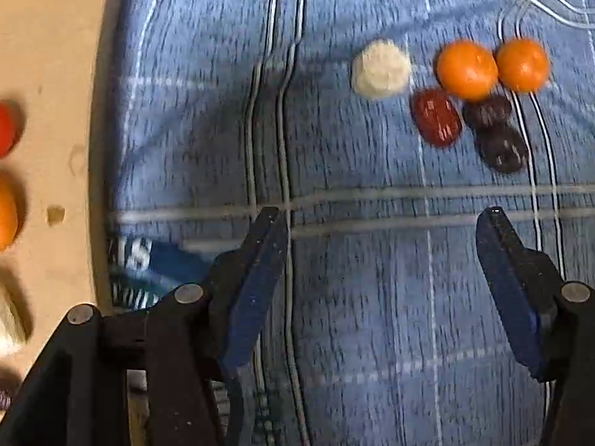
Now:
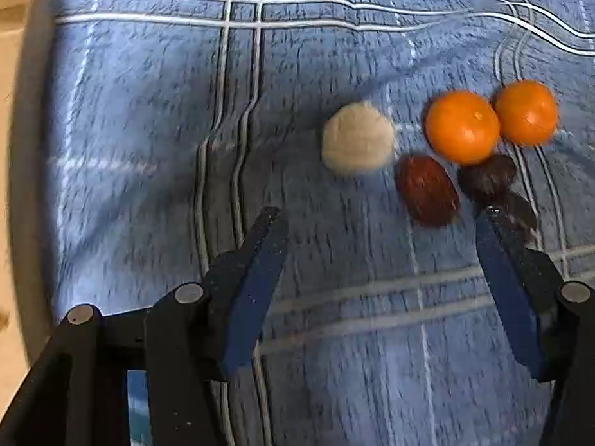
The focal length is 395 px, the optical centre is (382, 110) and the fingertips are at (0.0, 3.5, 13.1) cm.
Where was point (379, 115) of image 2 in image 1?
[399, 53]
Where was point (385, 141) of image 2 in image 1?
[403, 72]
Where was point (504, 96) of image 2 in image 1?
[504, 50]
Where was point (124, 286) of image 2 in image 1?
[179, 177]
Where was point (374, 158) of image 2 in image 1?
[394, 85]
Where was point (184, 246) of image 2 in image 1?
[235, 146]
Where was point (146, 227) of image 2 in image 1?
[203, 130]
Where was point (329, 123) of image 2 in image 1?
[359, 56]
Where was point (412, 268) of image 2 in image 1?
[421, 180]
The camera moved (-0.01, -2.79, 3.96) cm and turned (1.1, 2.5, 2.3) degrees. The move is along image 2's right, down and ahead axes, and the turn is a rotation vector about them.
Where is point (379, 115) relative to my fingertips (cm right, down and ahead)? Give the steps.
Match in image 1: (399, 53)
Lens distortion: small
Without the rotation = (399, 53) rotated by (-1.1, -2.5, -2.3) degrees = (380, 60)
Shift in y = 60 - 115 = -55 px
Pixels from centre = 60 - 110 = -50 px
Depth = (focal length × move down - pixels from centre × move ahead) / shift = (395 × (-2.79) - (-50) × 3.96) / (-55) = (-1102.05 - (-198)) / (-55) = -904.05 / (-55) = 16.4 cm
Right of the camera = (x - centre x) × depth / focal length = (379 - 382) × 16.4 / 395 = -0.1 cm
Down from the camera = (y - centre y) × depth / focal length = (115 - 110) × 16.4 / 395 = 0.2 cm
Offset = (right, down, depth) - fingertips = (-0.1, 0.2, 16.4) - (0.0, 3.5, 13.1) = (-0.1, -3.3, 3.3) cm
Between the fingers? no
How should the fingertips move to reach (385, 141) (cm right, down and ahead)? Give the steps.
Match in image 1: (403, 72)
Lens distortion: small
Without the rotation = (403, 72) rotated by (-1.1, -2.5, -2.3) degrees = (384, 79)
Shift in y = 79 - 141 = -62 px
Pixels from centre = 79 - 110 = -31 px
Depth = (focal length × move down - pixels from centre × move ahead) / shift = (395 × (-2.79) - (-31) × 3.96) / (-62) = (-1102.05 - (-122.76)) / (-62) = -979.29 / (-62) = 15.8 cm
Right of the camera = (x - centre x) × depth / focal length = (385 - 382) × 15.8 / 395 = 0.1 cm
Down from the camera = (y - centre y) × depth / focal length = (141 - 110) × 15.8 / 395 = 1.2 cm
Offset = (right, down, depth) - fingertips = (0.1, 1.2, 15.8) - (0.0, 3.5, 13.1) = (0.1, -2.3, 2.7) cm
Between the fingers? no
